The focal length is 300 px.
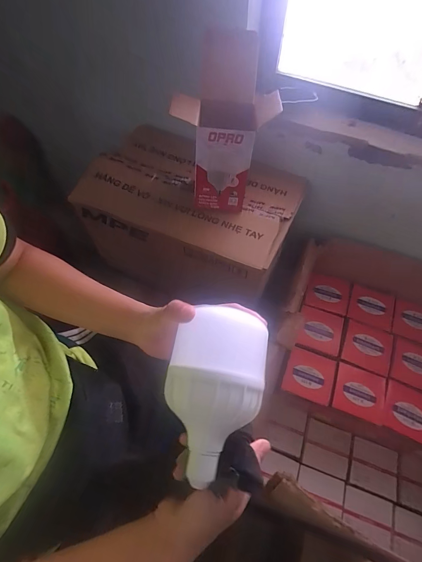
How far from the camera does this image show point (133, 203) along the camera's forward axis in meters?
0.684

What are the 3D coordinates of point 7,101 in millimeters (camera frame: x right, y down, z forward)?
(-776, -685, 1148)

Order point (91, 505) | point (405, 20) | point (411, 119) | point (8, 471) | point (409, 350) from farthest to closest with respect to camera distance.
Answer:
1. point (409, 350)
2. point (411, 119)
3. point (405, 20)
4. point (91, 505)
5. point (8, 471)

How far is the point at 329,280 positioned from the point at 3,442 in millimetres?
853

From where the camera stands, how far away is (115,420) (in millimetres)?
459

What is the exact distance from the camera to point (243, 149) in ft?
1.753

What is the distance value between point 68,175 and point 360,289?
1.224 metres

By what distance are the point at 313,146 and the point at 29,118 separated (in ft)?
3.639

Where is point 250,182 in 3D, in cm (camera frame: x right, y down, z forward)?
(9.2, -23.2, 71.2)

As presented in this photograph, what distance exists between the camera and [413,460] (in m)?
0.804

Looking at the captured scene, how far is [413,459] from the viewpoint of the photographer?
0.805 meters

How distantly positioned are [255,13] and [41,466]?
741 mm

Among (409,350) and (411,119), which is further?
(409,350)

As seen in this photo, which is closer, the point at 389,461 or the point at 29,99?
the point at 389,461

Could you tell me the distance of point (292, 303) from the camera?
73.2cm

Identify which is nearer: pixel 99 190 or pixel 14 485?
pixel 14 485

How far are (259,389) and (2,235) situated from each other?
13.41 inches

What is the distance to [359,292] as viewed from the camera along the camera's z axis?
35.20 inches

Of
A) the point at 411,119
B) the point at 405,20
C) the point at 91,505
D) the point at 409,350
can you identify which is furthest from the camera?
the point at 409,350

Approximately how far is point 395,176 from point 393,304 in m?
0.393

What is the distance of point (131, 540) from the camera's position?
0.273 m

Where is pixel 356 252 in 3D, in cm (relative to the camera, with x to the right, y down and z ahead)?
(40.3, -7.8, 83.5)

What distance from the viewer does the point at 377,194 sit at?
0.683 m
